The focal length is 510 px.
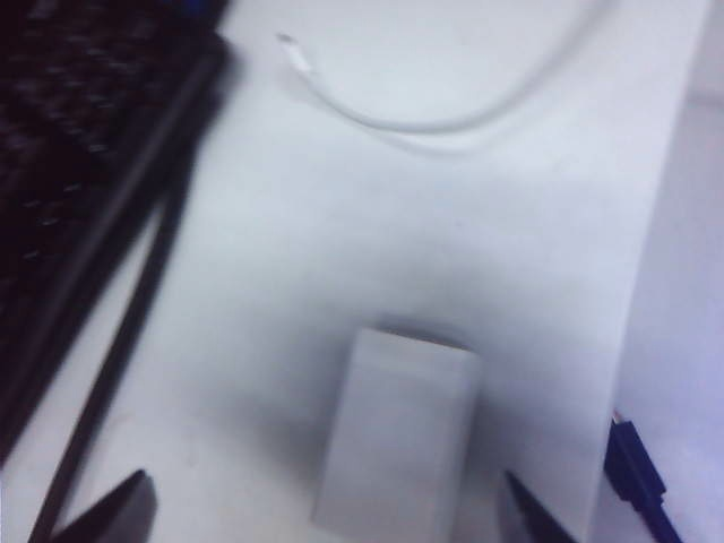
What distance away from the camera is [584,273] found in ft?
0.63

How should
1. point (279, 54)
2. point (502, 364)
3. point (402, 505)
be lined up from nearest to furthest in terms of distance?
point (402, 505) → point (502, 364) → point (279, 54)

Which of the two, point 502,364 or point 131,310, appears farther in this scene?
point 131,310

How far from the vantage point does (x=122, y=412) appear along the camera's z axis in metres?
0.25

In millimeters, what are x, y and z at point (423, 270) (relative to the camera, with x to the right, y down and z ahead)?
(21, -1, 212)

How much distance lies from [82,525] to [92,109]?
0.770 feet

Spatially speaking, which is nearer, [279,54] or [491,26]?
[491,26]

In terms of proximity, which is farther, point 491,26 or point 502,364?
point 491,26

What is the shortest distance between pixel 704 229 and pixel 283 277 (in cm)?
19.0

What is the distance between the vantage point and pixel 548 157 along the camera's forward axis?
207 millimetres

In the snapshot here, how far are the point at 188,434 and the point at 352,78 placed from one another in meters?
0.18

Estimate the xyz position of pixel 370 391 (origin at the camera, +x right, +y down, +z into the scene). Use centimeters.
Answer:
(0.0, 4.1, 17.5)

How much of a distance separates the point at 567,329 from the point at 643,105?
3.65 inches

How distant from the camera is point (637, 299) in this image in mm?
231

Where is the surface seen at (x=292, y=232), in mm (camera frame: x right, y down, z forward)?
(-37, -19, 239)

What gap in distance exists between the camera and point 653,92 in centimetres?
20.1

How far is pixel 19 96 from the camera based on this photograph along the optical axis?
0.916ft

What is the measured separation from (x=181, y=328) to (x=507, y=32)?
20.3 centimetres

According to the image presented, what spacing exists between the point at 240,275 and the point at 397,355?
0.333 feet

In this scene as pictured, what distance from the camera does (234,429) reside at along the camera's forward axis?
8.87 inches

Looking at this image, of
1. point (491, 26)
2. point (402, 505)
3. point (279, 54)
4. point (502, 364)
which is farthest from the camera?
point (279, 54)

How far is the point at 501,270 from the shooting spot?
20.1cm

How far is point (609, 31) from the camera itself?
21.3cm
